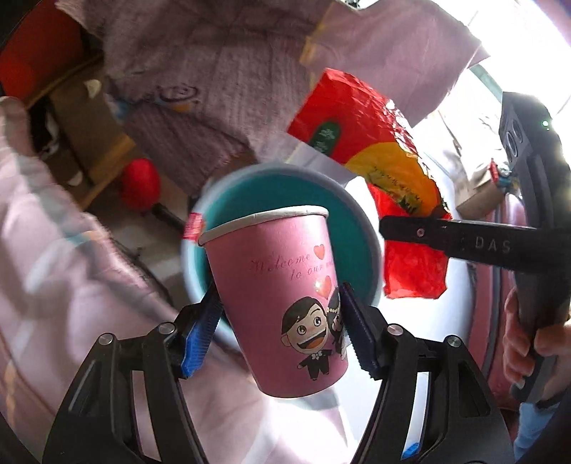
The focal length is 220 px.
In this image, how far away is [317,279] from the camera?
8.7 cm

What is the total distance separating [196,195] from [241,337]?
0.226 m

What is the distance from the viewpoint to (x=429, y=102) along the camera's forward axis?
0.977 feet

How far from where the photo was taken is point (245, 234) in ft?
0.269

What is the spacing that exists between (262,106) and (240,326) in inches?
10.30

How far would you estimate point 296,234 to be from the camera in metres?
0.085

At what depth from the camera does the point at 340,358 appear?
89 mm

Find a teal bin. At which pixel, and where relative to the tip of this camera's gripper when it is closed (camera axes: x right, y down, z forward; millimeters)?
(250, 186), offset (-36, -92, 141)

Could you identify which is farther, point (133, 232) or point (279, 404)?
point (133, 232)

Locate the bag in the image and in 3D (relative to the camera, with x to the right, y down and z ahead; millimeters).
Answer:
(375, 150), at (60, -51, 121)

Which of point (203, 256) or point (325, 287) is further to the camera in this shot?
point (203, 256)

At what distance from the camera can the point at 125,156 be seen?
0.491 metres

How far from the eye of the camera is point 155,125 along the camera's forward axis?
9.42 inches

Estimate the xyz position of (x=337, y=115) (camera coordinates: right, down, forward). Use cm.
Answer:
(3.7, -7.3, 12.0)

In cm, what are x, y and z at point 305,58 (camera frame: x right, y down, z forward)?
(5.2, -34.1, 32.9)

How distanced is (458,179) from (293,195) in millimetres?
1907

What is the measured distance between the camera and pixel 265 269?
8.1 centimetres

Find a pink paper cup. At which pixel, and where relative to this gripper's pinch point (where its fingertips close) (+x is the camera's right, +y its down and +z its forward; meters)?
(282, 296), offset (0.002, -0.010, -0.049)

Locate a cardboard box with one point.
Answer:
(93, 136)

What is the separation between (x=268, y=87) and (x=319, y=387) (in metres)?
0.330

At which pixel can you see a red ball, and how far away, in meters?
(139, 182), 0.520 meters

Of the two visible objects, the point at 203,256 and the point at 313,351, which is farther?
the point at 203,256
